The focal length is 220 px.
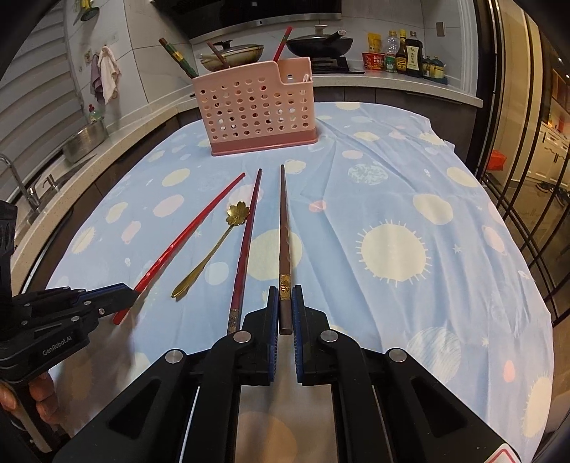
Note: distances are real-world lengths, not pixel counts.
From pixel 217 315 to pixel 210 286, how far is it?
2.8 cm

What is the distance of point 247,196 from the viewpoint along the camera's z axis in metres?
0.25

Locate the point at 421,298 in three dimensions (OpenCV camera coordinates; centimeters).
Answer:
(10.2, 4.4, 14.0)

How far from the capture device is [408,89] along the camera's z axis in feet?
1.91

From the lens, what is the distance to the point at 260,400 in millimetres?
109

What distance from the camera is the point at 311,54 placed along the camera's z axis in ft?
2.39

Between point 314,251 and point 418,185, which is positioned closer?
point 314,251

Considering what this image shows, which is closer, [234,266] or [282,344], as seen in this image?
[282,344]

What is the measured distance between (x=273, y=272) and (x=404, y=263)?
109 mm

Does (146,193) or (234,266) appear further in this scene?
(146,193)

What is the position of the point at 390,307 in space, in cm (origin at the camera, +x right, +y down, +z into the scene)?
(7.5, 4.9, 14.0)

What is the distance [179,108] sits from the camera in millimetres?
716

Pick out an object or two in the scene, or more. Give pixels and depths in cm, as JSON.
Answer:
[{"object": "brown chopstick", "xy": [284, 232], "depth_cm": 18.9}, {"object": "pink utensil basket", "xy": [255, 109], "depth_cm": 28.8}]

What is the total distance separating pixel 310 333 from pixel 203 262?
5.60 inches

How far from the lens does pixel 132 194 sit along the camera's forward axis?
31.2 centimetres

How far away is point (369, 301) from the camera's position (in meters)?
0.15

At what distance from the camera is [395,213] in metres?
0.20

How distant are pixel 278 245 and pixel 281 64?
0.994 feet
